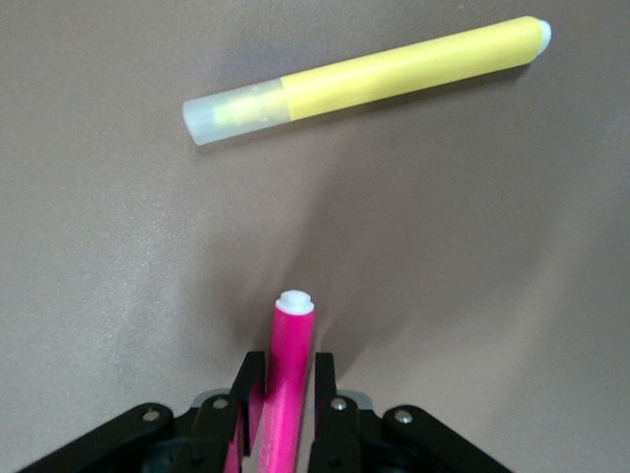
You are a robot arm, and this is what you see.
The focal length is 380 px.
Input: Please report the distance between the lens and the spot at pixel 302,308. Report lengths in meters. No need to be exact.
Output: 0.15 m
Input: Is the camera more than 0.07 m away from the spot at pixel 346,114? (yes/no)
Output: yes
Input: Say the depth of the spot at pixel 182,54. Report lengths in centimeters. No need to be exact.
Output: 14 cm
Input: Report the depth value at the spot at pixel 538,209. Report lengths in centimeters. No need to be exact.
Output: 16 cm
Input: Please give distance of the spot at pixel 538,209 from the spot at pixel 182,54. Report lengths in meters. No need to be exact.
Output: 0.15 m
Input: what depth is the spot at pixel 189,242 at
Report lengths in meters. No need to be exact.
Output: 0.15 m
